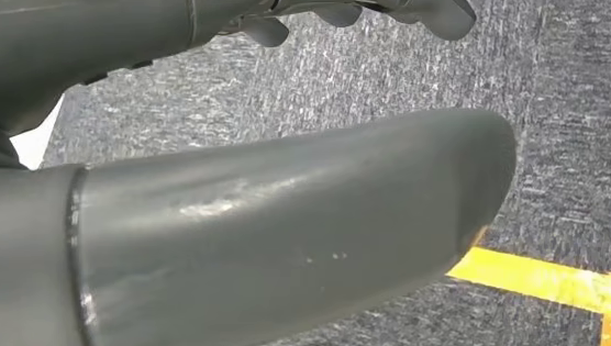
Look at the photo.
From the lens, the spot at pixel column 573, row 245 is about 587 millimetres away.
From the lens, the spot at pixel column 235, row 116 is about 913 millimetres away.
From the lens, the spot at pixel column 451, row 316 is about 644 millimetres away.
